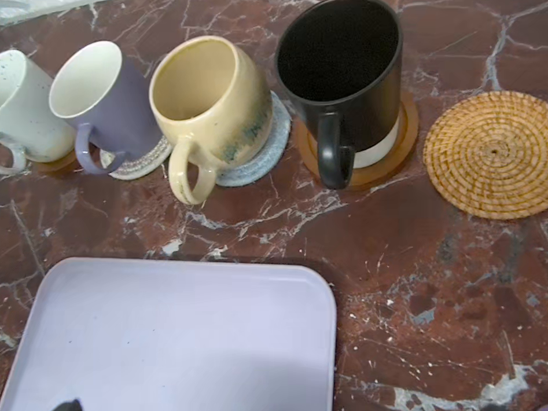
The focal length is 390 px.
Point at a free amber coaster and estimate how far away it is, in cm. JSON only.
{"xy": [501, 153], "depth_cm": 30.5}
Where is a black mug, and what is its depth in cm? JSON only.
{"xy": [339, 51], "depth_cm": 31.1}
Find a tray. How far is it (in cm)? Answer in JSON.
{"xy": [189, 352], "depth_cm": 33.0}
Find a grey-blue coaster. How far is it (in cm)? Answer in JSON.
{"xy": [239, 176], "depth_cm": 38.2}
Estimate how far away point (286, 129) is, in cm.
38.6
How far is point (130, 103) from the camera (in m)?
0.386
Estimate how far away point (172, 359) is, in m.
0.333
